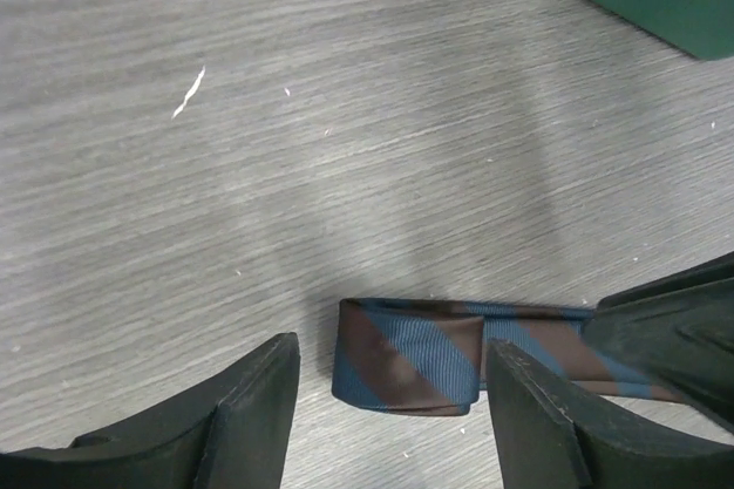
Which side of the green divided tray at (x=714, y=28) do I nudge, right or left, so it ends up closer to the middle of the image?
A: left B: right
B
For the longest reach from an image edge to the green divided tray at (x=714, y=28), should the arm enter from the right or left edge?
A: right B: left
B
